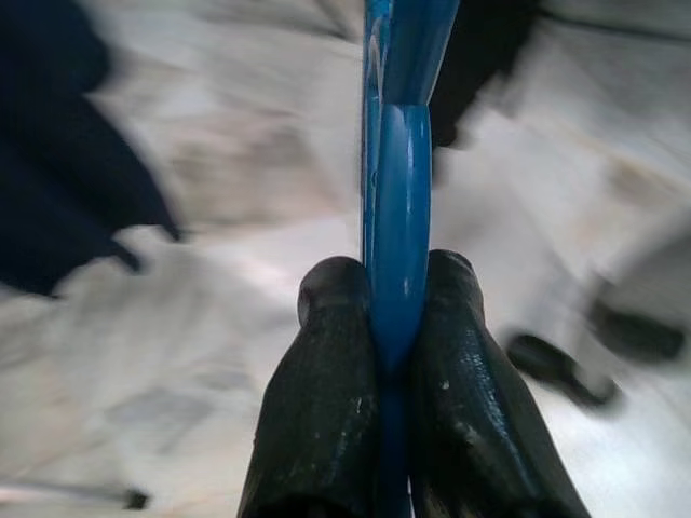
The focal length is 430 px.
The segment joining the surface at x=655, y=141 and the surface at x=648, y=204 has a length of 5 inches.
Seen from the camera, the surface at x=648, y=204 lies at a depth of 32 inches.
The surface at x=61, y=323 lies at a distance from the surface at x=397, y=474 of about 39 inches.
